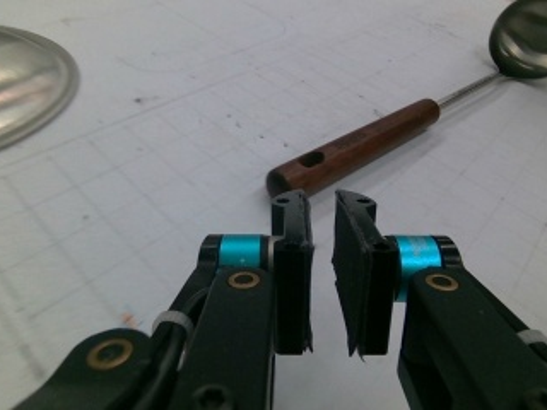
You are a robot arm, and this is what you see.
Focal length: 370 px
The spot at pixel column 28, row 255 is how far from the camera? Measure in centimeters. 14.2 cm
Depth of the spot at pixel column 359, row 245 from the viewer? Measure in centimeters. 7.5 cm
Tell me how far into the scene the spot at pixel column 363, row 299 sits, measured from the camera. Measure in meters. 0.073 m
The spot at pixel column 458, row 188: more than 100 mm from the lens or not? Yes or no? Yes
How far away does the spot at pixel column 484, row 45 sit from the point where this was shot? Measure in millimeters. 343 mm
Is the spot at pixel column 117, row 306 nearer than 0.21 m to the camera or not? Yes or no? Yes
